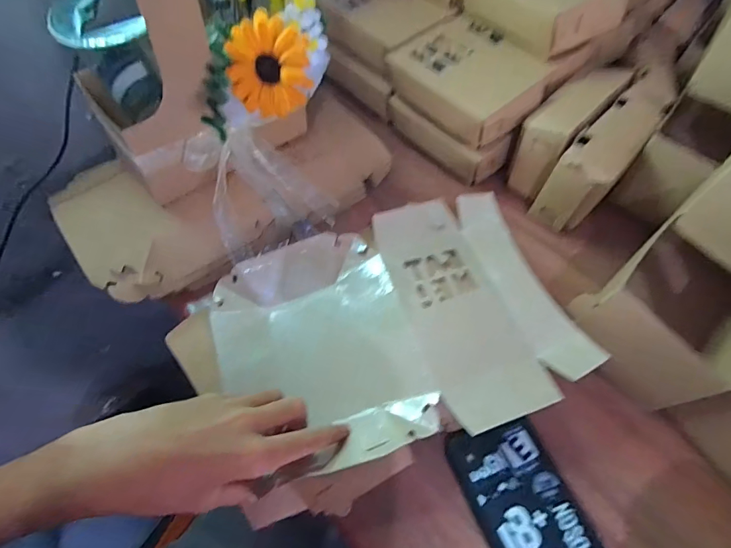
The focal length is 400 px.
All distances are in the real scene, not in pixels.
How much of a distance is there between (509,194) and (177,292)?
384 millimetres

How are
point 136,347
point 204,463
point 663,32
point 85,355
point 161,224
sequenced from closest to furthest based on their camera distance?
point 204,463 < point 161,224 < point 663,32 < point 85,355 < point 136,347

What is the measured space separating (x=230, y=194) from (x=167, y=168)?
6.0 centimetres

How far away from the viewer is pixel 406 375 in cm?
34.0

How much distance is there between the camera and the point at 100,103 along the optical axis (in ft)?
1.152

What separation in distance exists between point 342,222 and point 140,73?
238 mm

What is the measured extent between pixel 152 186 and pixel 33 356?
42.0 cm

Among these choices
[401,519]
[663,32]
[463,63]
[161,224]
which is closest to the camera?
[401,519]

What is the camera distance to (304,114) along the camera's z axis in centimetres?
44.9

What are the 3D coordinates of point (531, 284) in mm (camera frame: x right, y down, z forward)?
(151, 9, 366)

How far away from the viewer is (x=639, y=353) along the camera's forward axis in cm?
31.3

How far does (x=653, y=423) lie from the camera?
33.4 cm

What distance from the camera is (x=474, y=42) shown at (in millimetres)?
458

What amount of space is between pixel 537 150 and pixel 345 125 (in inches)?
8.63

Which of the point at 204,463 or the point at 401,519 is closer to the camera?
the point at 204,463

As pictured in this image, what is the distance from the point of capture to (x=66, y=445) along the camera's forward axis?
227mm

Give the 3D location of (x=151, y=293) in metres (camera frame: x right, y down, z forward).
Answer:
(-0.205, 0.019, 0.383)

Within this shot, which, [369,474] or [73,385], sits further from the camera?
[73,385]

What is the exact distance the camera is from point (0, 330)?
517 mm

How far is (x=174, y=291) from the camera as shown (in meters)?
0.403

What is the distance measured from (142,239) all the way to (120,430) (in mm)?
205

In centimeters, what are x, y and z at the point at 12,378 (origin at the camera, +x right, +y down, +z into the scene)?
(-51.4, 15.2, 58.3)

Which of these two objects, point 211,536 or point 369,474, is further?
point 211,536
